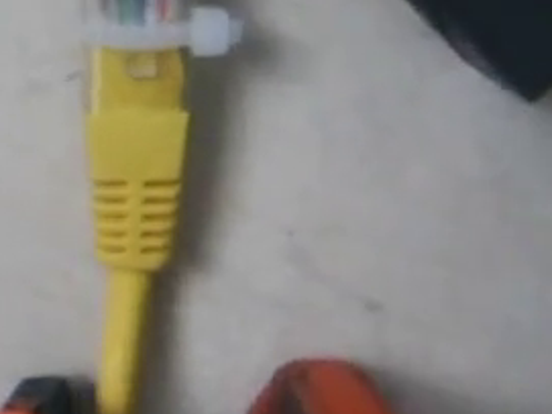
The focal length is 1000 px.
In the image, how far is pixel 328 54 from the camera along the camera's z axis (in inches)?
4.47

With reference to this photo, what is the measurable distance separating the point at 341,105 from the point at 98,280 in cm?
3.6

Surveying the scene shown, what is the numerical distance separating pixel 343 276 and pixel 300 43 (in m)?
0.028

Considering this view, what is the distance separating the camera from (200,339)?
0.122m

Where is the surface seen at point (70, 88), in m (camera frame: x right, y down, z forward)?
(-0.024, -0.014, 0.113)

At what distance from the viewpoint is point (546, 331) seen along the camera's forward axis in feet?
0.406

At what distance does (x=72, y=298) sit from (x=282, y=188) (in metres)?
0.029

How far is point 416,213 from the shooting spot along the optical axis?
0.119 meters

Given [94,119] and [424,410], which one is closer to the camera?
[94,119]

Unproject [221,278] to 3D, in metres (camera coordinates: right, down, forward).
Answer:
(-0.007, 0.009, 0.120)

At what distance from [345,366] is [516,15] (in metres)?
0.046

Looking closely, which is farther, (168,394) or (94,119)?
(168,394)

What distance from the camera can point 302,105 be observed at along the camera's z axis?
11.5 centimetres

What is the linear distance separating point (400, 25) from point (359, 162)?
1.6cm

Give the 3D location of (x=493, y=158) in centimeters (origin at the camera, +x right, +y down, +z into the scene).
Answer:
(2.5, -0.6, 11.8)

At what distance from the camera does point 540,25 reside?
90 mm

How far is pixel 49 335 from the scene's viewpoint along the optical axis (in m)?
0.121

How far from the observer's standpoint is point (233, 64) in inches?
4.46

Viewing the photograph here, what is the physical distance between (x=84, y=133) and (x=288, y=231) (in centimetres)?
2.7

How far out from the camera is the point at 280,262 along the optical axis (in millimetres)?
120
